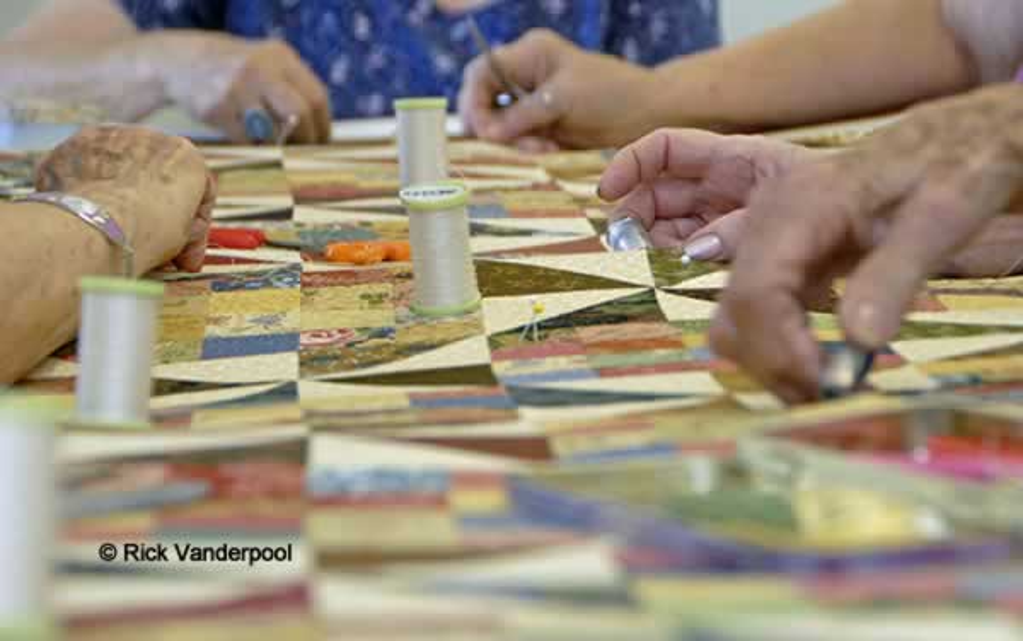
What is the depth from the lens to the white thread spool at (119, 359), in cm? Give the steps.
Edges: (122, 277), (114, 424)
Actual size parallel to the image plane ≈ 6.0 cm
Size in the image = √((122 - 114)² + (424 - 277)²) = 147 px
Focal length ≈ 2910 px
Distance from the camera = focal length × actual size / size in the image = 2910 × 6.0 / 147 = 118.8 cm
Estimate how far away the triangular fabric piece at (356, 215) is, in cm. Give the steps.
Edges: (292, 215), (406, 215)
Actual size parallel to the image plane ≈ 6.4 cm
Size in the image = 406 - 292 = 114 px
Distance from the camera = focal length × actual size / size in the image = 2910 × 6.4 / 114 = 163.4 cm
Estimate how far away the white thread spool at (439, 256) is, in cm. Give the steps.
Edges: (435, 183), (449, 316)
Actual size parallel to the image plane ≈ 6.3 cm
Size in the image = √((449 - 435)² + (316 - 183)²) = 134 px
Distance from the camera = focal length × actual size / size in the image = 2910 × 6.3 / 134 = 136.8 cm
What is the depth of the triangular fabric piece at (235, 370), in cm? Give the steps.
Edges: (154, 376), (298, 365)
Actual size parallel to the image plane ≈ 6.5 cm
Size in the image = √((298 - 154)² + (376 - 365)²) = 144 px
Distance from the camera = focal length × actual size / size in the image = 2910 × 6.5 / 144 = 131.4 cm
